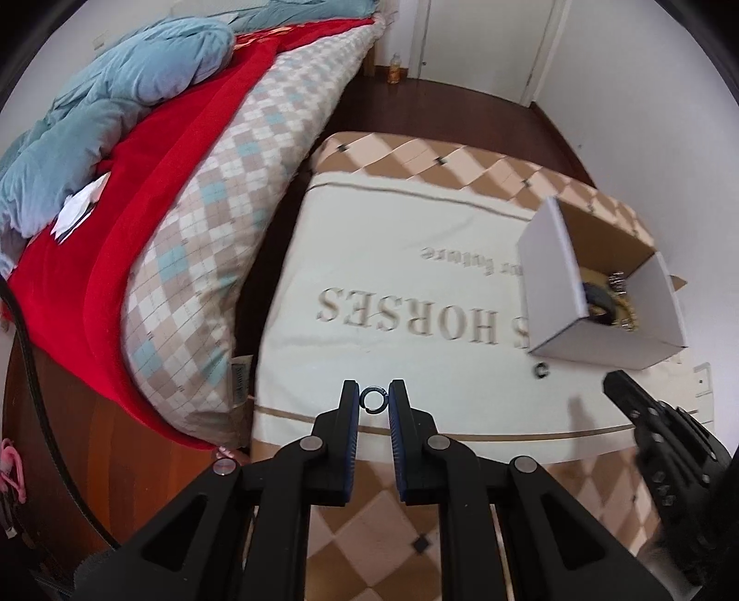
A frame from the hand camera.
1. What's the camera depth reading for the bottle seen at <393, 70>?
133.9 cm
2. quick q: the cream cloth seen at <370, 240> under 20 cm from the cam? Reply YES or NO.
NO
3. camera to the spot at <281, 130> longer than camera to the white cardboard box seen at <555, 277>? Reply YES or NO.
YES
4. Tell me the distance between the bottle seen at <393, 70> and the spot at <418, 174>.
177.7 cm
5. Which has more distance from the camera: the checked mattress seen at <222, 222> or the spot at <335, 115>?
The spot at <335, 115>
6. What's the z-distance of the red blanket seen at <153, 185> from the camera?
20.4 cm
7. please estimate depth for the spot at <546, 153>
117.7 cm
8. Depth to the spot at <310, 230>, please.
24.7 cm
